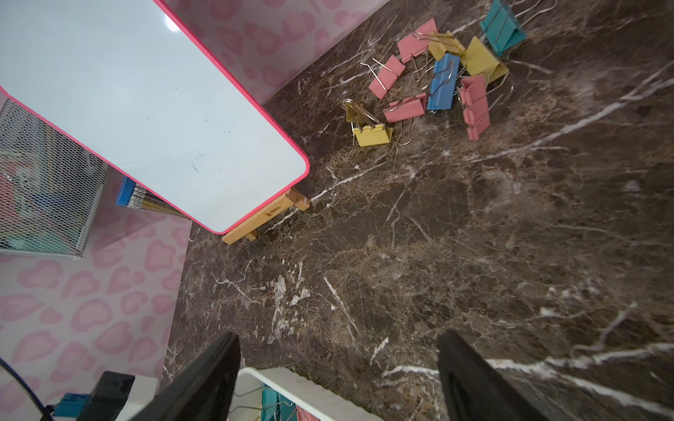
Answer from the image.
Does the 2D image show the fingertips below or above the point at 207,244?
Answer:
Below.
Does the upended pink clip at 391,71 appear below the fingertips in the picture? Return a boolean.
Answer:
False.
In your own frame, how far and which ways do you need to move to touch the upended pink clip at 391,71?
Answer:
0.078m to the right; 0.105m up; 0.320m forward.
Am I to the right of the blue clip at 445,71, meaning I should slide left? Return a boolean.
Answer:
False
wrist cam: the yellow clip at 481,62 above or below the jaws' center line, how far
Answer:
0.109m up.
